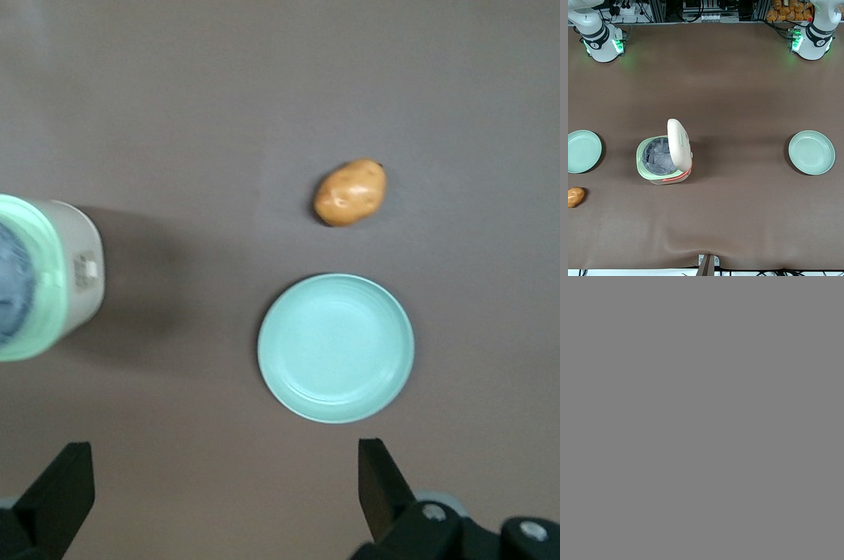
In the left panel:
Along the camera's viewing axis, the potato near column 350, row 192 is 52.2cm out.
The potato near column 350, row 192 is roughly 9.2cm across.
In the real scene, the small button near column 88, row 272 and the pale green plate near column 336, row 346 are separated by 32.1cm, point to point.
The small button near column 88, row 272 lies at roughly 50.5cm from the camera.
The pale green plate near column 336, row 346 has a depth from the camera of 59.2cm.
